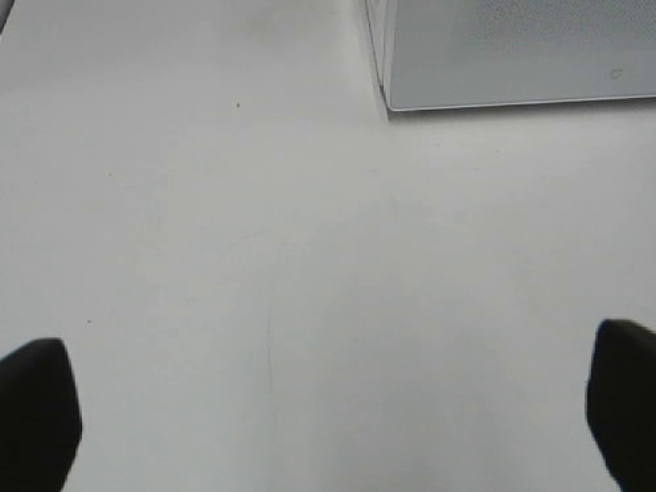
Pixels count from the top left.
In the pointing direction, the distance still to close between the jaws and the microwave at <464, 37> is 39.8 cm.
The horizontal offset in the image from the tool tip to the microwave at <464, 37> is 10.0 cm right.
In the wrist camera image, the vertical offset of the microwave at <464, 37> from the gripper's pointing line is 5.2 cm up.
